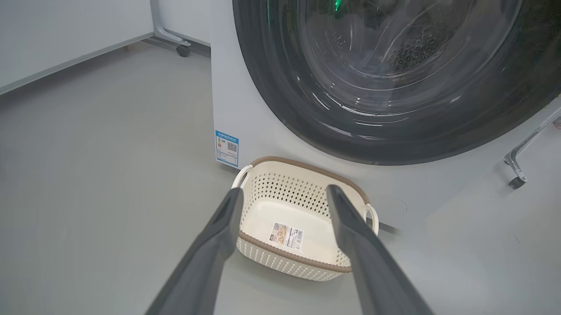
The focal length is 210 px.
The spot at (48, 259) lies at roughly 34.4cm from the camera.
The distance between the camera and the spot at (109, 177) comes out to 46.7cm.
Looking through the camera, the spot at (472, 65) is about 31.3cm away.
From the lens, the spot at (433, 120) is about 36.2cm away.
